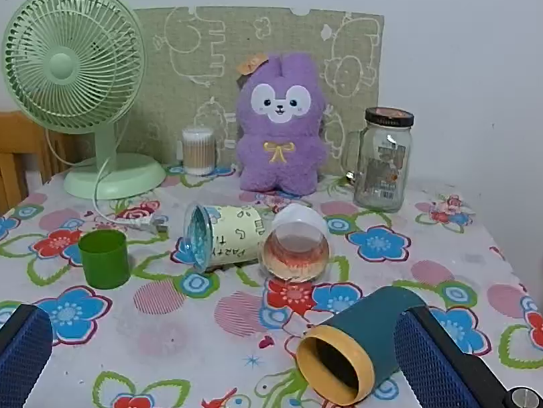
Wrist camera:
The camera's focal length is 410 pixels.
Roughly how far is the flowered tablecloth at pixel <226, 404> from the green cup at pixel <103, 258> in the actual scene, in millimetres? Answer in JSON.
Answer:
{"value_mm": 194}
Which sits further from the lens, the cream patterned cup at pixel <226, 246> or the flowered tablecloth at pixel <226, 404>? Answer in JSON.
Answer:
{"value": "cream patterned cup"}
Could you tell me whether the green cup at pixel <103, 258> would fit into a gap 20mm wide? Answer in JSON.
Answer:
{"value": false}
